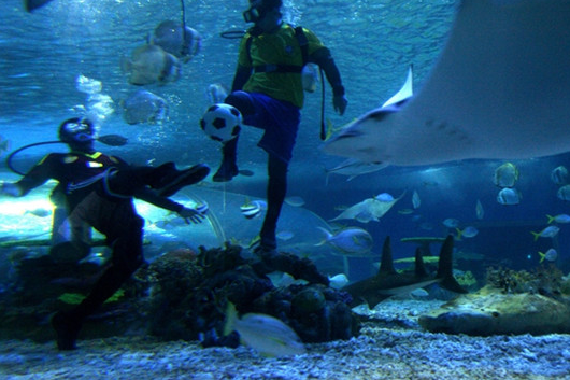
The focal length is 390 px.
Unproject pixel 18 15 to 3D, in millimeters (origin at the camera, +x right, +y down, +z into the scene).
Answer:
(-5639, -3680, 7495)

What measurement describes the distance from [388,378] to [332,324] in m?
1.18

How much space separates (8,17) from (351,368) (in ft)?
30.2

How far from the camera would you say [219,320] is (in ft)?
12.5

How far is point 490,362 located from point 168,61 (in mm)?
4306

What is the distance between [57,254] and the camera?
4.35 metres

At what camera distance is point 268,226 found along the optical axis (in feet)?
14.4

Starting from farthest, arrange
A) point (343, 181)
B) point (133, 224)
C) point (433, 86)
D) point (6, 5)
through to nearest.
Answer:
point (343, 181) → point (6, 5) → point (133, 224) → point (433, 86)

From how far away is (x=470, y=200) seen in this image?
2617 cm

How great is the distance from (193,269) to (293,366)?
75.9 inches

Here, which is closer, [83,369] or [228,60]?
[83,369]

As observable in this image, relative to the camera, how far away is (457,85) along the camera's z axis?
79.5 inches

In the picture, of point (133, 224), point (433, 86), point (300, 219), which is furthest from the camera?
point (300, 219)

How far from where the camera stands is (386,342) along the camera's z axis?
3.65 metres

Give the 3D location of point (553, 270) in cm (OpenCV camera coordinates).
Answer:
(411, 119, 655)

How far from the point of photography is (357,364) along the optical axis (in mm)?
2950

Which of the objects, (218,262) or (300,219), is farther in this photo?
(300,219)

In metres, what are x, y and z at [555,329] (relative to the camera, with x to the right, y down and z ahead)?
(2.74, 1.39, 4.41)

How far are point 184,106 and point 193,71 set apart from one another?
2483mm

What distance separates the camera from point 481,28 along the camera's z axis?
1.79m

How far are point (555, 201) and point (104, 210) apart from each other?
28.1 m

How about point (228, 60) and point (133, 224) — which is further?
point (228, 60)

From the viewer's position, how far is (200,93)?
12.3 metres
